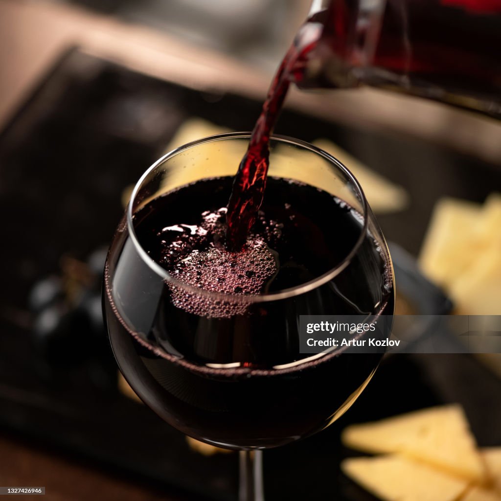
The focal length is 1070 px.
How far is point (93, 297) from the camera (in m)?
0.472
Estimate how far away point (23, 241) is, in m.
0.518
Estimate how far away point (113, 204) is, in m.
0.537
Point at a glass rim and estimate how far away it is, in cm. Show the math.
Position in the image: (264, 296)
Edges: (128, 226), (367, 224)
Size in the image = sqrt((367 - 128)**2 + (226 - 224)**2) = 239 px
Actual size ~ 6.7 cm
Distance = focal length * actual size / size in the image = 1070 * 6.7 / 239 = 30.0 cm
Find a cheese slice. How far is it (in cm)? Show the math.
Position in the image: (423, 440)
Edges: (347, 428), (475, 447)
Size in the image = sqrt((475 - 347)**2 + (447 - 428)**2) = 129 px
Actual size ~ 5.3 cm
Distance = focal length * actual size / size in the image = 1070 * 5.3 / 129 = 44.0 cm
